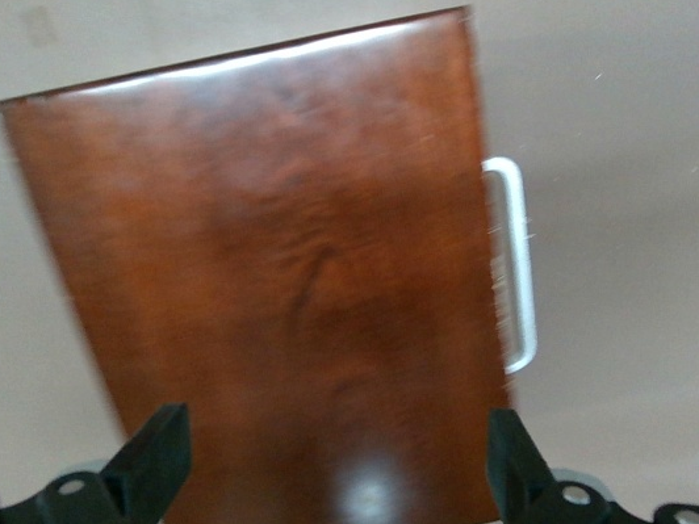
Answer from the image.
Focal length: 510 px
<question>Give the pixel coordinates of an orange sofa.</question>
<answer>not in frame</answer>
<question>How much distance separates the camera from the surface at (325, 22) (inches)?</question>
<answer>17.9 inches</answer>
<question>In terms of distance to the camera, which is greater: the surface at (668, 289) or the surface at (95, 289)?</question>
<answer>the surface at (668, 289)</answer>
<question>How far is it from the surface at (459, 397) over to the box at (276, 280) (inches)?</question>
<answer>5.7 inches</answer>
